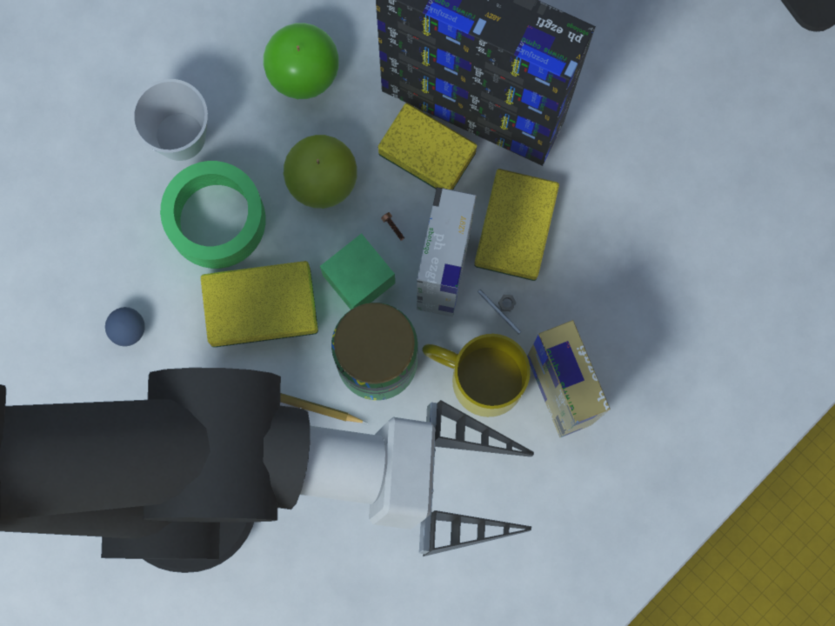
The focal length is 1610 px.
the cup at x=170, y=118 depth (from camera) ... 170 centimetres
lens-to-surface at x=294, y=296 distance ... 164 centimetres
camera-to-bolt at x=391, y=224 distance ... 168 centimetres
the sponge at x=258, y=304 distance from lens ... 164 centimetres
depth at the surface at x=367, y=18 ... 172 centimetres
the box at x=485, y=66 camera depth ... 147 centimetres
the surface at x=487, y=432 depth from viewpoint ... 135 centimetres
